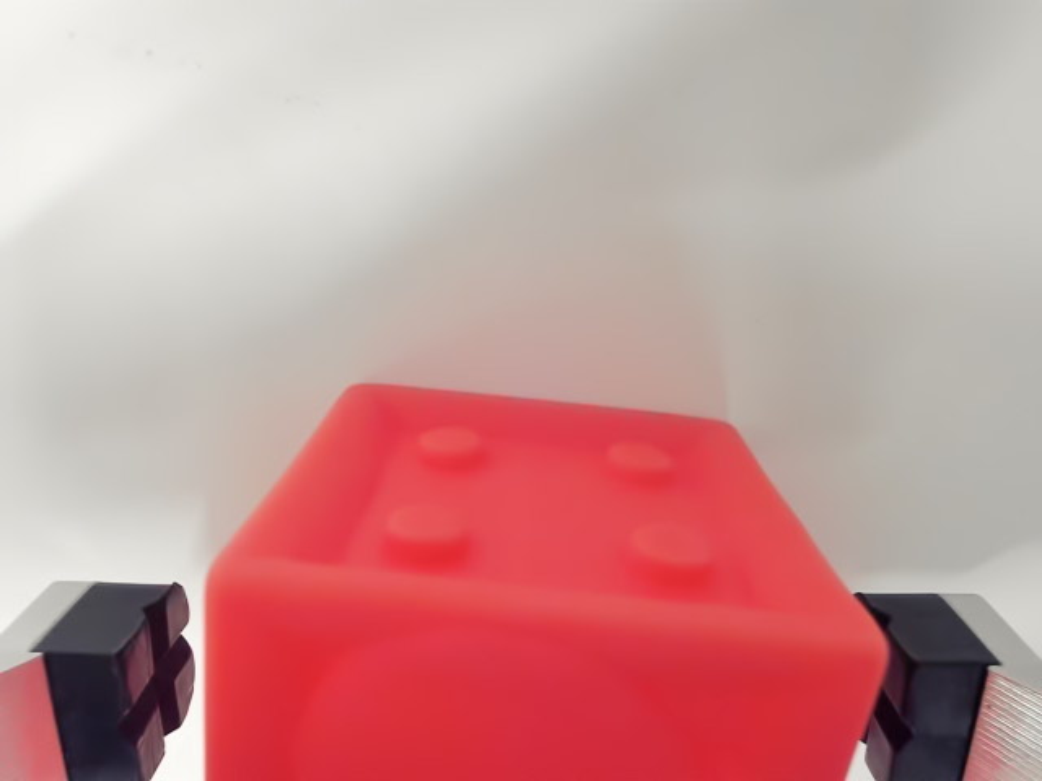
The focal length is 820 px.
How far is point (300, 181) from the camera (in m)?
0.10
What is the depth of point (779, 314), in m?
0.11
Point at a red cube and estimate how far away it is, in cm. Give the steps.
Position in the image: (482, 586)
Edge pixels: (209, 583), (840, 583)
Size in pixels = 840 - 209 = 631 px
Real size ≈ 5.3 cm
Distance from the camera = focal length · real size / size in pixels = 820 · 5.3 / 631 = 6.9 cm
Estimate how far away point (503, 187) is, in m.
0.10
